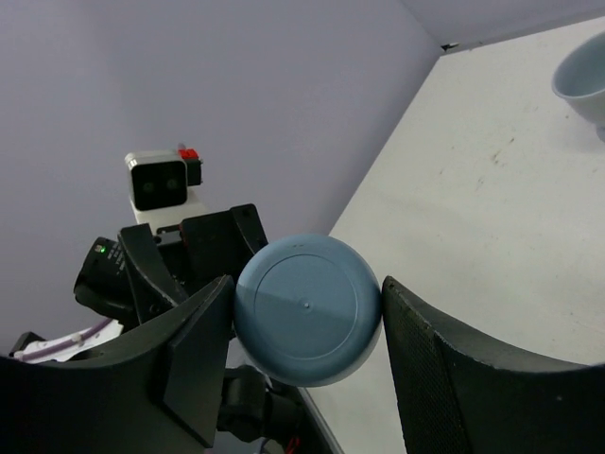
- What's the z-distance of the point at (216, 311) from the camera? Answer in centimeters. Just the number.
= 11.2
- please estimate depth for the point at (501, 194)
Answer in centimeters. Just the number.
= 49.8
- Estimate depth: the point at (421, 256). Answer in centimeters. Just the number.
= 56.0
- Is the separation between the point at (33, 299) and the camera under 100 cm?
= yes
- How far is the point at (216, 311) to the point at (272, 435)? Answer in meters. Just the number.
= 0.514
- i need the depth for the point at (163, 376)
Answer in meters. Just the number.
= 0.072
